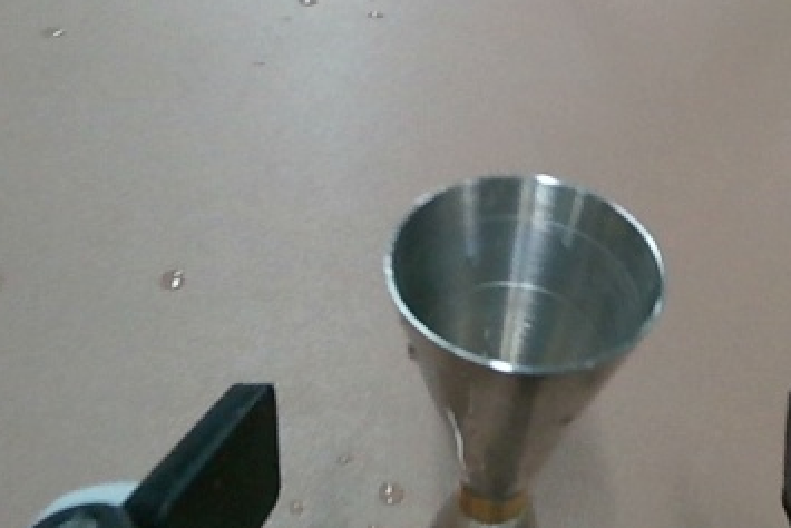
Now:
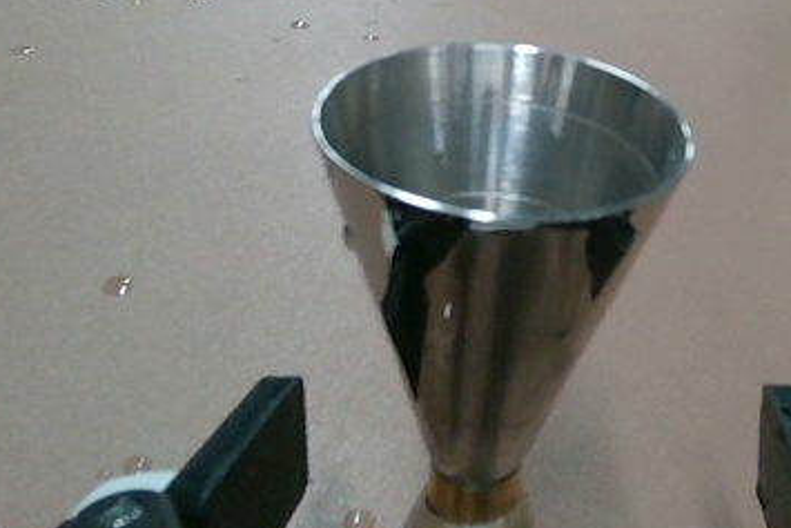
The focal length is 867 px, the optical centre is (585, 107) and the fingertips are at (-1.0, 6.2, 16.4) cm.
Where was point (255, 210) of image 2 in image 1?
[283, 204]
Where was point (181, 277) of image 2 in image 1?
[226, 271]
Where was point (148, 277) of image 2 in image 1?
[197, 271]
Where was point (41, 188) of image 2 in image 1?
[92, 182]
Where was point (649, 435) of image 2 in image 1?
[627, 415]
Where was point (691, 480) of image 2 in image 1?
[662, 454]
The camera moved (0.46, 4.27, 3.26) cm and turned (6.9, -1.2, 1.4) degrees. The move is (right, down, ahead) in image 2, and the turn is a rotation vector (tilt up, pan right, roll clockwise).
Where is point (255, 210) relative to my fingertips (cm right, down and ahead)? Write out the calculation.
Match in image 1: (283, 204)
Lens distortion: small
Without the rotation = (283, 204) rotated by (-6.9, 1.2, -1.4) degrees = (301, 318)
Parallax in y = 318 - 210 = 108 px
Pixels from centre = 318 - 107 = 211 px
Depth = (focal length · move down - pixels from centre · move ahead) / parallax = (867 · 4.27 - 211 · 3.26) / 108 = (3702.09 - 687.86) / 108 = 3014.23 / 108 = 27.9 cm
Right of the camera = (x - centre x) · depth / focal length = (255 - 585) · 27.9 / 867 = -10.6 cm
Down from the camera = (y - centre y) · depth / focal length = (210 - 107) · 27.9 / 867 = 3.3 cm
From the fingertips = (right, down, depth) - fingertips = (-10.6, 3.3, 27.9) - (-1.0, 6.2, 16.4) = (-9.6, -2.9, 11.5) cm
If I closed now, would that point be between the fingertips? no
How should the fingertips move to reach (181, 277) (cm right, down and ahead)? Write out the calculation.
Match in image 1: (226, 271)
Lens distortion: small
Without the rotation = (226, 271) rotated by (-6.9, 1.2, -1.4) degrees = (242, 389)
Parallax in y = 389 - 277 = 112 px
Pixels from centre = 389 - 107 = 282 px
Depth = (focal length · move down - pixels from centre · move ahead) / parallax = (867 · 4.27 - 282 · 3.26) / 112 = (3702.09 - 919.32) / 112 = 2782.77 / 112 = 24.8 cm
Right of the camera = (x - centre x) · depth / focal length = (181 - 585) · 24.8 / 867 = -11.6 cm
Down from the camera = (y - centre y) · depth / focal length = (277 - 107) · 24.8 / 867 = 4.9 cm
From the fingertips = (right, down, depth) - fingertips = (-11.6, 4.9, 24.8) - (-1.0, 6.2, 16.4) = (-10.6, -1.3, 8.4) cm
If I closed now, would that point be between the fingertips? no
